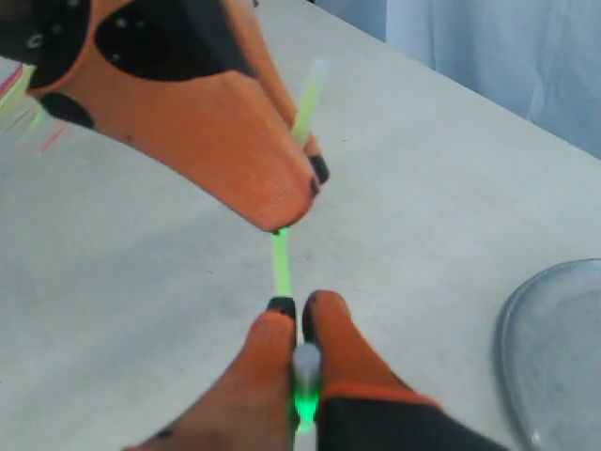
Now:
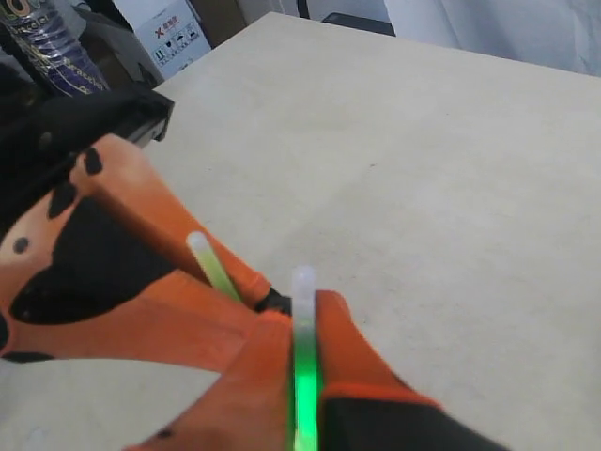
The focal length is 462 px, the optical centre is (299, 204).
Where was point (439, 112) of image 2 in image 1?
[411, 116]
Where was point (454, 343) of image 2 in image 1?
[382, 284]
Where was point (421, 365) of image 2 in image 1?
[351, 294]
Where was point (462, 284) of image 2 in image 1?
[399, 245]
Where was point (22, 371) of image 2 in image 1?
out of view
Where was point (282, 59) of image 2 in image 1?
[284, 31]
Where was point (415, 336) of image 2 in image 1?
[352, 273]
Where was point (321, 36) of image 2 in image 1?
[325, 24]
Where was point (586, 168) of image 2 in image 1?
[514, 190]
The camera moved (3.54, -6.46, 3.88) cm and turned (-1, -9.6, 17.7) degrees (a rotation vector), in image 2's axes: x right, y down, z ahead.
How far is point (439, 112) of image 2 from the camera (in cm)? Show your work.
Same point in image 1: (411, 116)
Lens distortion: small
Corrected for the turn = (411, 116) rotated by (1, 9.6, -17.7) degrees = (461, 59)
Shift in y = 59 − 112 = -53 px
Pixels from centre = 59 − 204 = -145 px
Depth = (focal length × move down − pixels from centre × move ahead) / shift = (462 × (-6.46) − (-145) × 3.88) / (-53) = (-2984.52 − (-562.6)) / (-53) = -2421.92 / (-53) = 45.7 cm
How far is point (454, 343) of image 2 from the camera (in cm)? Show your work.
Same point in image 1: (382, 284)
Lens distortion: small
Corrected for the turn = (382, 284) rotated by (1, 9.6, -17.7) degrees = (484, 237)
Shift in y = 237 − 343 = -106 px
Pixels from centre = 237 − 204 = 33 px
Depth = (focal length × move down − pixels from centre × move ahead) / shift = (462 × (-6.46) − 33 × 3.88) / (-106) = (-2984.52 − 128.04) / (-106) = -3112.56 / (-106) = 29.4 cm
